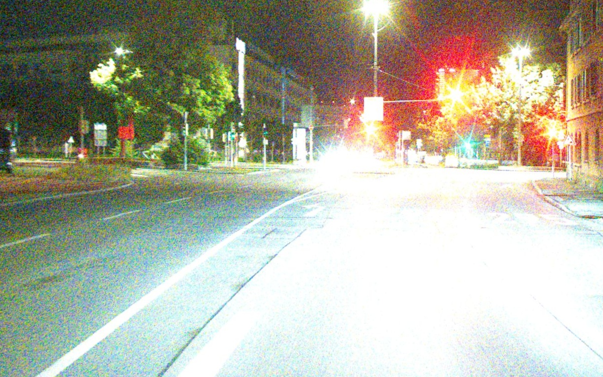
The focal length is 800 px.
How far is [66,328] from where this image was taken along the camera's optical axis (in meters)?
7.35

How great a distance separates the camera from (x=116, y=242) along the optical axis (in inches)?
539

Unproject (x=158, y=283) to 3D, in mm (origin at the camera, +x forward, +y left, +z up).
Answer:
(9666, 1688, -1066)

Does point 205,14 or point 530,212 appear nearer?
point 530,212

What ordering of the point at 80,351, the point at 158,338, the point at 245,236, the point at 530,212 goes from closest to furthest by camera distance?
1. the point at 80,351
2. the point at 158,338
3. the point at 245,236
4. the point at 530,212

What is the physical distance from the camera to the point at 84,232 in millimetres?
15311

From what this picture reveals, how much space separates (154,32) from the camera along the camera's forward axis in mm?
63917

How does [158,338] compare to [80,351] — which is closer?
[80,351]

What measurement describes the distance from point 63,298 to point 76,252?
391 cm

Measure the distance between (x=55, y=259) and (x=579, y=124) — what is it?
40.8 m

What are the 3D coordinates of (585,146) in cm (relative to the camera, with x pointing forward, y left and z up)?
(4381, -1599, 222)

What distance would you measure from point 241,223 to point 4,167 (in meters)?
35.6

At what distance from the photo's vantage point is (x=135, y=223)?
1729 cm

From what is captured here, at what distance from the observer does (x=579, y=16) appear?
151 feet

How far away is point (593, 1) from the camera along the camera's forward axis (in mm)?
40311

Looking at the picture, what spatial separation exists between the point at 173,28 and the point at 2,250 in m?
53.0

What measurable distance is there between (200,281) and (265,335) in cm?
291

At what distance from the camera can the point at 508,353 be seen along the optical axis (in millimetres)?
6339

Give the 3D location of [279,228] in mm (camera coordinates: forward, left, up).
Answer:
(16908, 453, -802)

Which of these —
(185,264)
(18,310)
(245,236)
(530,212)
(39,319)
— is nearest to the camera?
(39,319)

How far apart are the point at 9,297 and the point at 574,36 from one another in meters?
46.4

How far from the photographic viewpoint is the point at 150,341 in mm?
6780
